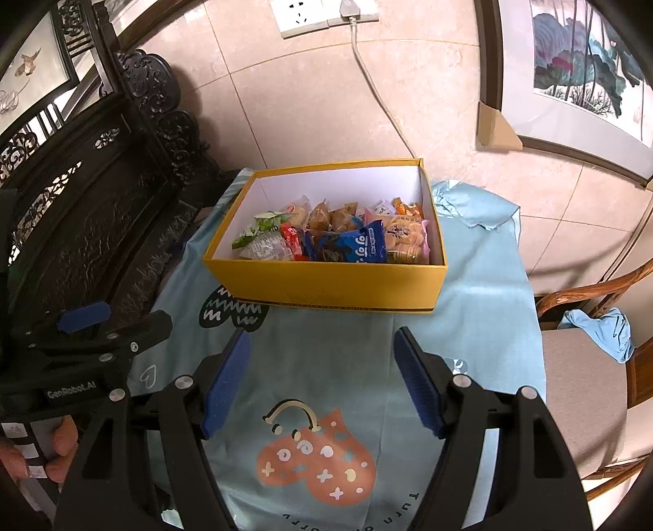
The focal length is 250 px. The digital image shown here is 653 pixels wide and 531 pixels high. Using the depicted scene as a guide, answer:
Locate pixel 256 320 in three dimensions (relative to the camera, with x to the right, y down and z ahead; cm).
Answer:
(-11.3, 8.8, 40.5)

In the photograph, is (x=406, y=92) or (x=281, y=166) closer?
(x=406, y=92)

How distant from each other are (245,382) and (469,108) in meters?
0.617

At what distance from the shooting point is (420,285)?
290 mm

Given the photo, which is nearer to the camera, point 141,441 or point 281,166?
point 141,441

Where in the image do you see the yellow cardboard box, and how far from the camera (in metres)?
[326, 286], 0.327 metres

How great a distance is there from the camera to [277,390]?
32.5 centimetres

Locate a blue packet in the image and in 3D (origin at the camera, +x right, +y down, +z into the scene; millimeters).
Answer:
[363,247], at (50, -26, 315)

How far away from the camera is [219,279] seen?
1.226ft

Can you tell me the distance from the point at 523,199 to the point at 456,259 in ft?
1.050

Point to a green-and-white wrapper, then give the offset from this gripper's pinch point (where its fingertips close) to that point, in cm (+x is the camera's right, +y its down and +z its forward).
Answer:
(261, 227), offset (-10.3, -10.3, 26.8)

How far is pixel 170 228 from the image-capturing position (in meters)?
0.503

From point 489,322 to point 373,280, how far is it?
19.9cm

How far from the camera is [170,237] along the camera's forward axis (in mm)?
494

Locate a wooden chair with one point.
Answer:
(583, 388)

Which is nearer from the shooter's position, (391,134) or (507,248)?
(507,248)

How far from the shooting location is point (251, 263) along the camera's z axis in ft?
1.033

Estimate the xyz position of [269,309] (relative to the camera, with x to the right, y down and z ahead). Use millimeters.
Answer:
(-92, 70, 411)

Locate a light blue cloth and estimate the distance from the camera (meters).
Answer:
[481, 286], 0.345 meters

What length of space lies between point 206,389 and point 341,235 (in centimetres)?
27.3

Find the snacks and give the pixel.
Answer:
(338, 237)

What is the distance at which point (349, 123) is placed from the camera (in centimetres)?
44.4

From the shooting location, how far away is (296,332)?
377 millimetres
